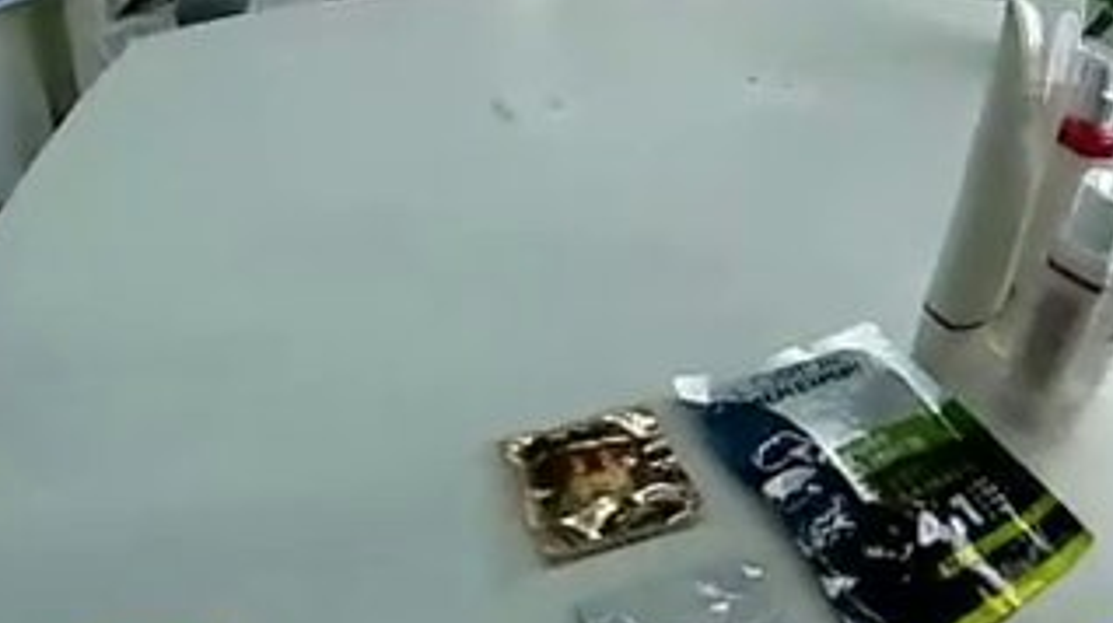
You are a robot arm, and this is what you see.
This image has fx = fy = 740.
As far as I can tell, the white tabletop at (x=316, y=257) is 15.4 inches from the camera.
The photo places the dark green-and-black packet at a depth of 10.6 inches.
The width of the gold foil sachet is 2.4 inches.
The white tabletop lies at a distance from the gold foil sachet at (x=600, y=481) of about 8.9 inches.
